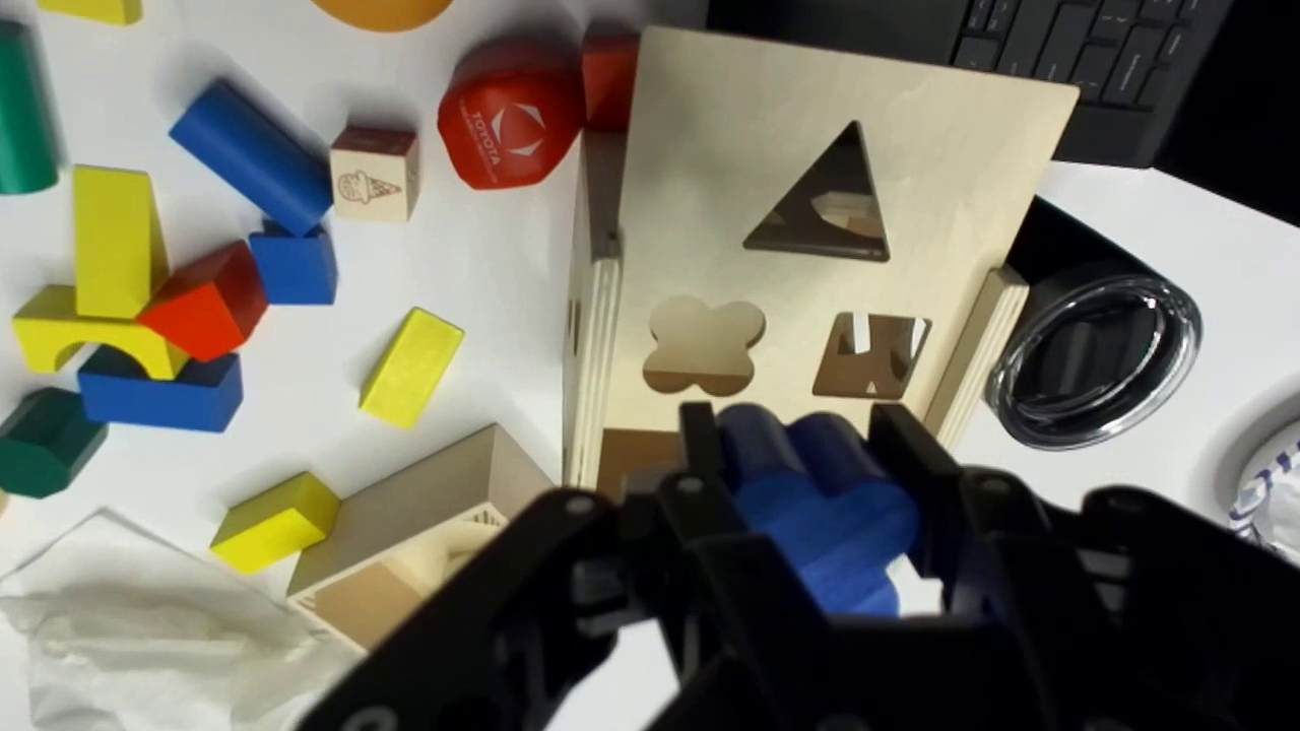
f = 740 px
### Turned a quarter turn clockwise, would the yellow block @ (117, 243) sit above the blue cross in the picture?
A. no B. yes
B. yes

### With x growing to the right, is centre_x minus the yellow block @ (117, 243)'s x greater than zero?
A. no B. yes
B. yes

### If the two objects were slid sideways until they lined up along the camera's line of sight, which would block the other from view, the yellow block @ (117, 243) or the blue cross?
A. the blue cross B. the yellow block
A. the blue cross

